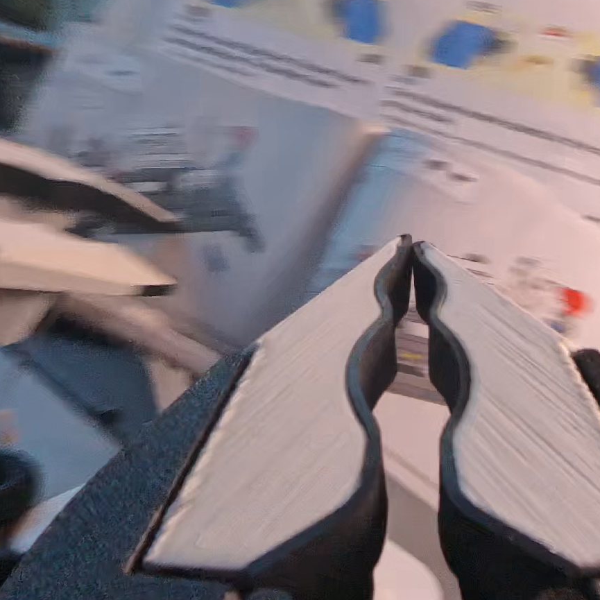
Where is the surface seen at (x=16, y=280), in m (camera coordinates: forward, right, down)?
(0.230, -0.098, -0.007)

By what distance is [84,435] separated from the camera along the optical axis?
46.1cm

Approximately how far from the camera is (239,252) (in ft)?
0.890

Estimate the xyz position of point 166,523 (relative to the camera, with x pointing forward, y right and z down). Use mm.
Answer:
(73, -15, 27)

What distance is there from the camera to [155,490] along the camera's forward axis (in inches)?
3.05

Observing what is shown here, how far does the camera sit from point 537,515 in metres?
0.064

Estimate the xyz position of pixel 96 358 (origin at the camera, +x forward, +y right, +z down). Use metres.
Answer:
(0.565, -0.177, 0.055)

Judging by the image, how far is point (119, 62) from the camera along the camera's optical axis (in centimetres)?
33.2

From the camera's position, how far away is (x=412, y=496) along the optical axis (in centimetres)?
44.4

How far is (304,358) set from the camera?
0.096 m

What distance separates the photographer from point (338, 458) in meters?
0.077

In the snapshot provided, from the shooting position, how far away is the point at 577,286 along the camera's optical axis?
19.7cm

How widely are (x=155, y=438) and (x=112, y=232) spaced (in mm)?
229
